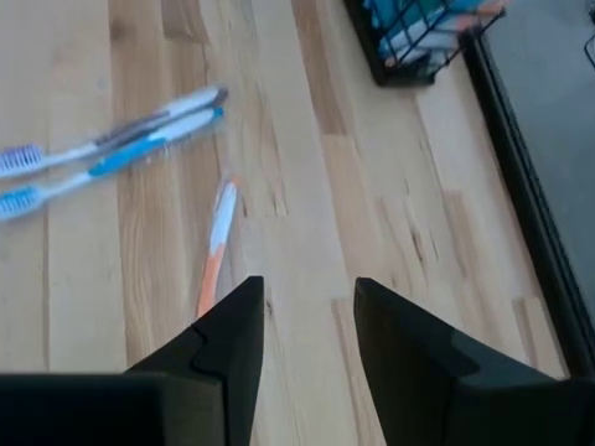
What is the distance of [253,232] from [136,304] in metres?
0.101

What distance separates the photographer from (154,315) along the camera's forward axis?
0.264 metres

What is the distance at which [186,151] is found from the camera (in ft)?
1.019

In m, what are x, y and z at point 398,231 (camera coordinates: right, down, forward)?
(0.092, 0.007, 0.375)

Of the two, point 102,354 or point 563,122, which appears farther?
point 563,122

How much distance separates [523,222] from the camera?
0.446 m

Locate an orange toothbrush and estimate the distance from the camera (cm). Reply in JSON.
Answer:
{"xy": [216, 242], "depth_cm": 29.7}

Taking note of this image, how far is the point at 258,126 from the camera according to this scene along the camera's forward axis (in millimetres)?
346

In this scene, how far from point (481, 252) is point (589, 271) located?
1919 mm

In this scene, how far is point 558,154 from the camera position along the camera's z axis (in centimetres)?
214.9

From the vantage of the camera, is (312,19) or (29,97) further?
(312,19)

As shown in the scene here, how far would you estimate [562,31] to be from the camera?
260.5cm

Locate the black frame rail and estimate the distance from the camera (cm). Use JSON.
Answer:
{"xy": [520, 186], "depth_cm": 45.2}

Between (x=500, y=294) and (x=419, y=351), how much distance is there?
38.1 centimetres

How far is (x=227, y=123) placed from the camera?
335 mm

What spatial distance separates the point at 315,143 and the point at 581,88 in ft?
9.071

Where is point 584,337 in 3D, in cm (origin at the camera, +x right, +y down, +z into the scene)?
(28.1, 11.3, 41.0)

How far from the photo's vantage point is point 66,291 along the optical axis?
0.245 meters

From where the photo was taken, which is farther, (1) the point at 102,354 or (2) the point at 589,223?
(2) the point at 589,223
